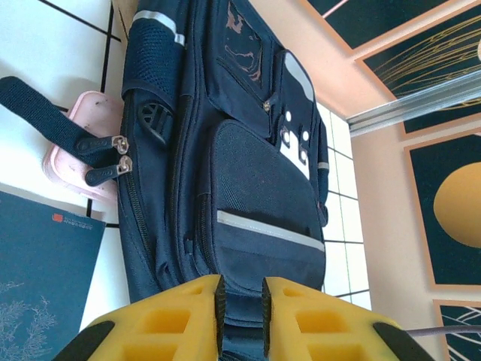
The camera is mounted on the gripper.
**Question:** In the camera image, which side of the gripper is the pink case at (65, 156) on: left or right?
**Answer:** Left.

**Question:** To bring the zip pulls at (119, 143) to the strap at (37, 105), is the motion to the right or to the left in the image?
**Answer:** Left.

